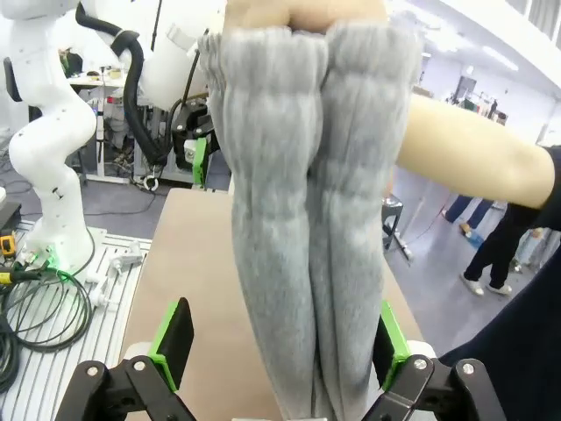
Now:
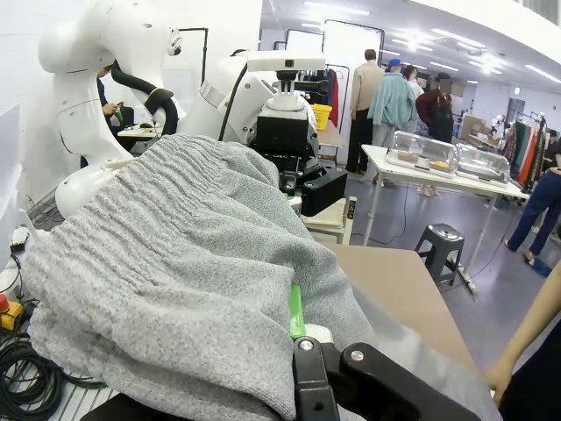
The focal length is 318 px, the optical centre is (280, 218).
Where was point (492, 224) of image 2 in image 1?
[432, 195]
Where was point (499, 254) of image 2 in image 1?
[436, 224]
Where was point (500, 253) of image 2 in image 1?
[438, 223]
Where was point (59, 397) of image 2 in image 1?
[17, 365]
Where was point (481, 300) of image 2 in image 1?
[416, 266]
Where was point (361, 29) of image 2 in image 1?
out of view
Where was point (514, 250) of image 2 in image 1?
[452, 221]
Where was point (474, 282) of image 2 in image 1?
[410, 248]
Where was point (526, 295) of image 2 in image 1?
[461, 265]
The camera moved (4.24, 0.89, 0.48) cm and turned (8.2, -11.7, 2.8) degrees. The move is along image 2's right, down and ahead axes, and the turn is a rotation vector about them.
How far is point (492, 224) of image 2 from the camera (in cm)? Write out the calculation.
In image 1: (432, 195)
Lens distortion: too large to triangulate
Depth by eye ~ 327.4 cm
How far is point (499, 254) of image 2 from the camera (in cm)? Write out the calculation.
In image 1: (436, 224)
Lens distortion: too large to triangulate
Depth by eye ~ 266.5 cm
